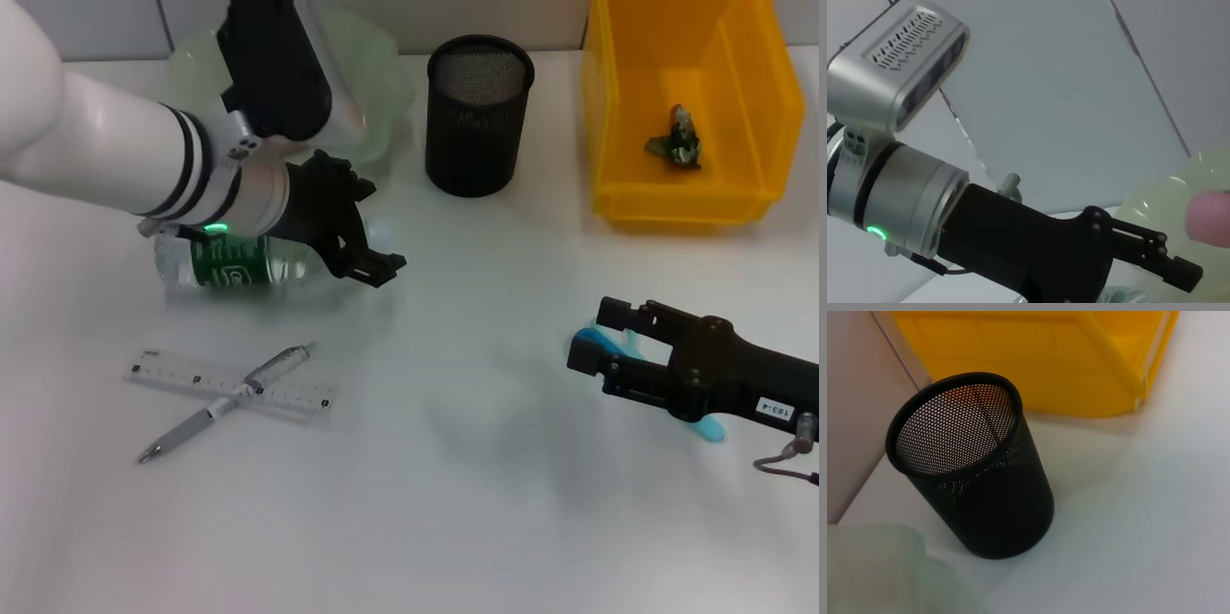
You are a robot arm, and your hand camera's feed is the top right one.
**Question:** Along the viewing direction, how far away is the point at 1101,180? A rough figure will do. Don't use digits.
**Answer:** Eighty centimetres

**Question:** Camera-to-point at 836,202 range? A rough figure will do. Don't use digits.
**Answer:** Thirty-seven centimetres

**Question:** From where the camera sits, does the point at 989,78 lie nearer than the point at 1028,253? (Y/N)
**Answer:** N

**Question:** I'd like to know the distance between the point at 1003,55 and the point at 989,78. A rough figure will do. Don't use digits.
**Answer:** Six centimetres

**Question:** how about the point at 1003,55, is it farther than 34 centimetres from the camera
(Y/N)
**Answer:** Y

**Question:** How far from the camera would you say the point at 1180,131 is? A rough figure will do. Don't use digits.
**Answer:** Sixty-six centimetres

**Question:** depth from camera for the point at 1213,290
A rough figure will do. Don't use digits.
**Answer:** Forty-seven centimetres

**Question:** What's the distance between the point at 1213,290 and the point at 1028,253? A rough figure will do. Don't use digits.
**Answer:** Eighteen centimetres

